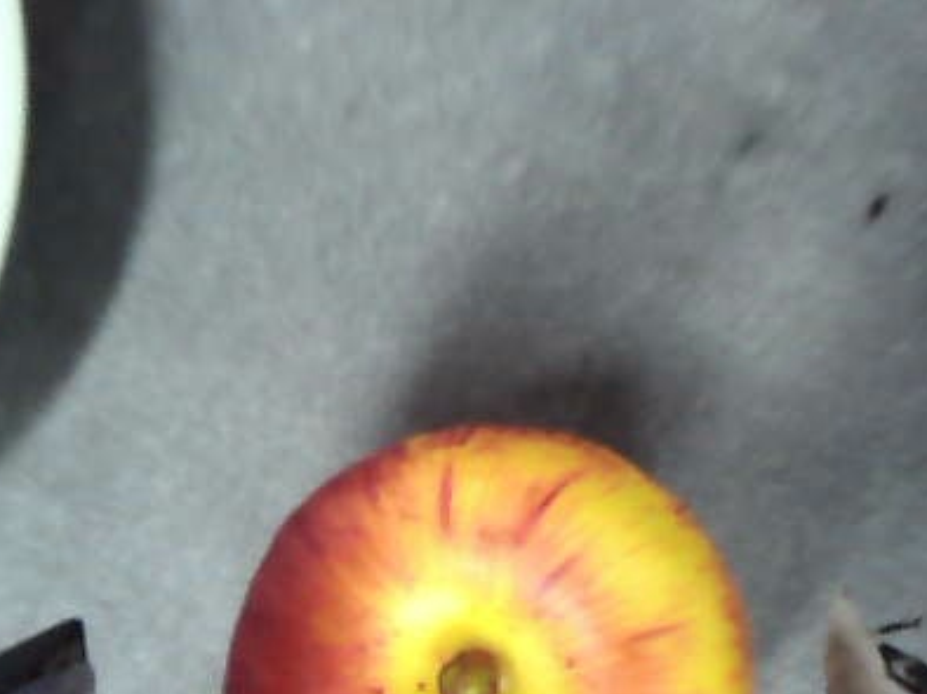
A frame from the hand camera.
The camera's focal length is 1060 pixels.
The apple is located 0.5 centimeters from the end effector's fingertips.
